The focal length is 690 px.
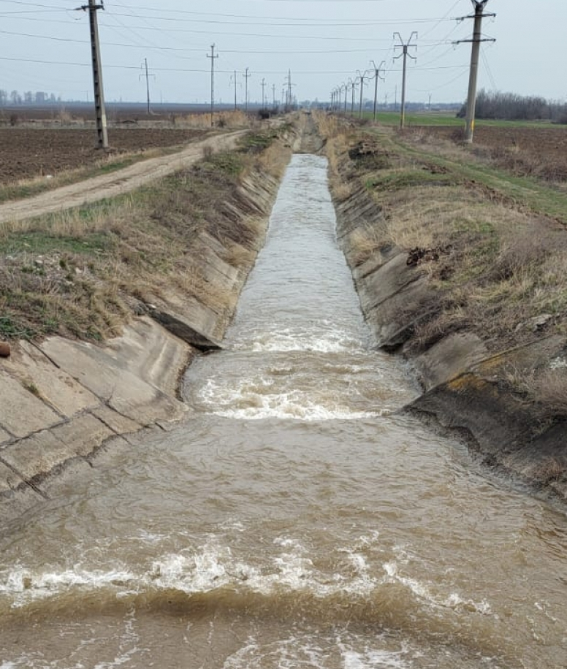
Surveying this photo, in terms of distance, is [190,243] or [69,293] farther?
[190,243]

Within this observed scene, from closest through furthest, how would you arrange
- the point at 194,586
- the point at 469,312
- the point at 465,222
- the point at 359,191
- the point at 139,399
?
the point at 194,586 → the point at 139,399 → the point at 469,312 → the point at 465,222 → the point at 359,191

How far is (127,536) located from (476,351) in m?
7.30

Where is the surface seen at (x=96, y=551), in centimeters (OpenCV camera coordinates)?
(-208, 240, 764)

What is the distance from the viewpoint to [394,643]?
6267 mm

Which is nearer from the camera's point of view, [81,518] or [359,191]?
[81,518]

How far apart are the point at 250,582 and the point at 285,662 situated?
1129 millimetres

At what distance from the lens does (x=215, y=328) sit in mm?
16591

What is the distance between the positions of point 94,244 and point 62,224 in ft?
3.88

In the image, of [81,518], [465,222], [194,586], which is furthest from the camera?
[465,222]

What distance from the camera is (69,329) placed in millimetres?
12029

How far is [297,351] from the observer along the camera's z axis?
1485cm

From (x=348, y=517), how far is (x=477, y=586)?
1830mm

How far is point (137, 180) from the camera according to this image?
29519 mm

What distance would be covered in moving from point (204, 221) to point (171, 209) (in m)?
1.29

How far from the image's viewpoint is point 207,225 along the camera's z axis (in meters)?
23.9

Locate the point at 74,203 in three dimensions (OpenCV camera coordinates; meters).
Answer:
(-6.86, -4.32, 22.75)

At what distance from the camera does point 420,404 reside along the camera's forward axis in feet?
38.6

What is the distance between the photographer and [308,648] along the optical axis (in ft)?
20.4

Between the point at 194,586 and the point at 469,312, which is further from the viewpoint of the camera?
the point at 469,312

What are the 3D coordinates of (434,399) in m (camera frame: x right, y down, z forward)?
(2.58, 1.10, 11.65)

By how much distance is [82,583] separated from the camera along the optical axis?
23.1ft

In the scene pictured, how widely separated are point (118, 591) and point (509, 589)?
3.98m
